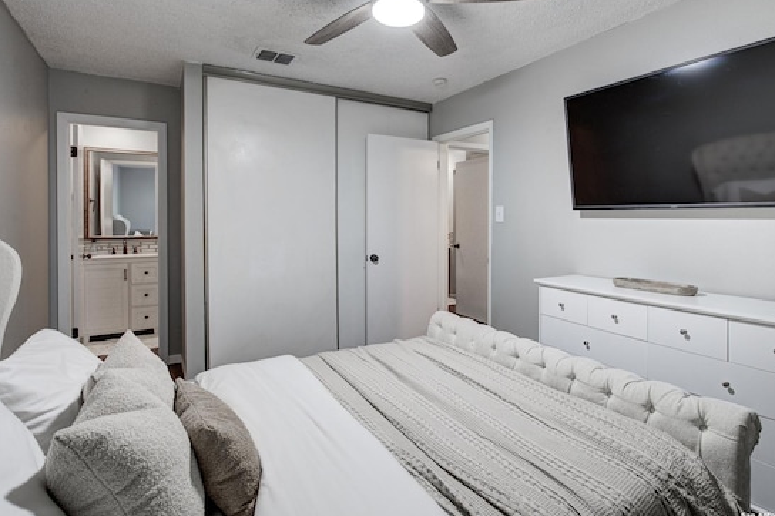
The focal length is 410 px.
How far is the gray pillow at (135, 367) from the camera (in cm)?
138.5
